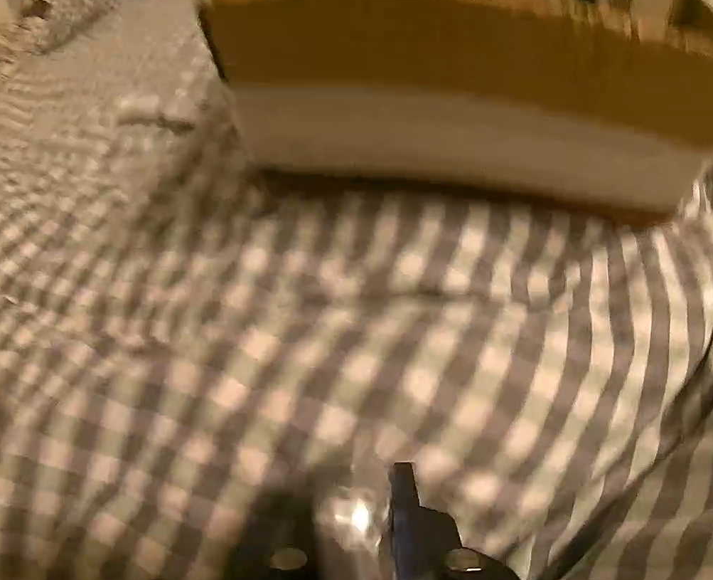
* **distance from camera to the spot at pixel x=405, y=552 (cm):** 7.7
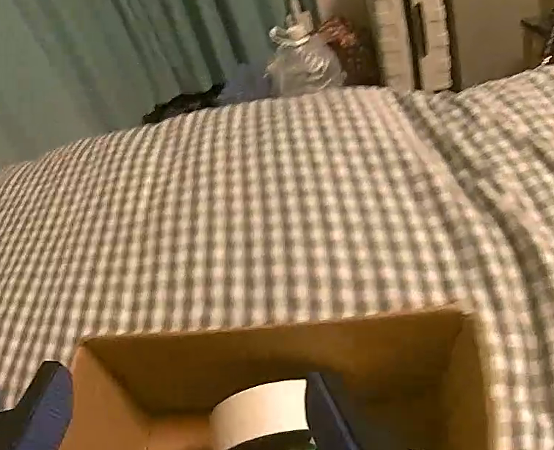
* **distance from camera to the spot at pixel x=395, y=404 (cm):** 28.3
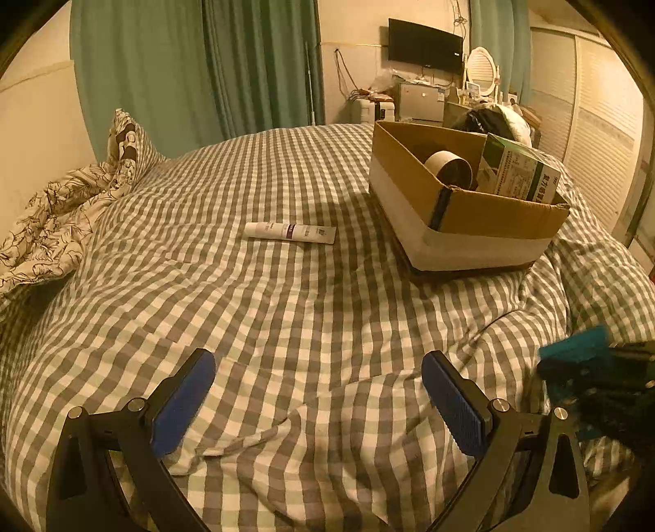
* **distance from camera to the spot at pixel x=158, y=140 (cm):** 90.2
